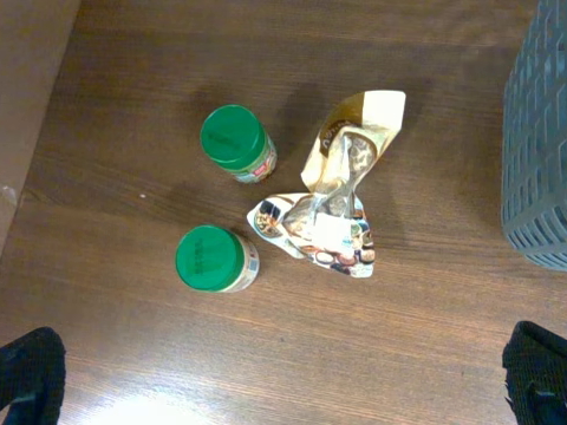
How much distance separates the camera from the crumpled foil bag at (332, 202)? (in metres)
about 0.404 metres
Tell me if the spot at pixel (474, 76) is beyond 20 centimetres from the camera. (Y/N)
Y
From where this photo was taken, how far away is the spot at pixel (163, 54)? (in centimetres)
about 55.9 centimetres
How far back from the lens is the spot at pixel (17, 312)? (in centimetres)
about 52.7 centimetres
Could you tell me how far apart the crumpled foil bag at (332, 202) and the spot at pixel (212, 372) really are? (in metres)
about 0.241 metres
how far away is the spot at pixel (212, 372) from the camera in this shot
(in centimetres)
about 44.8 centimetres
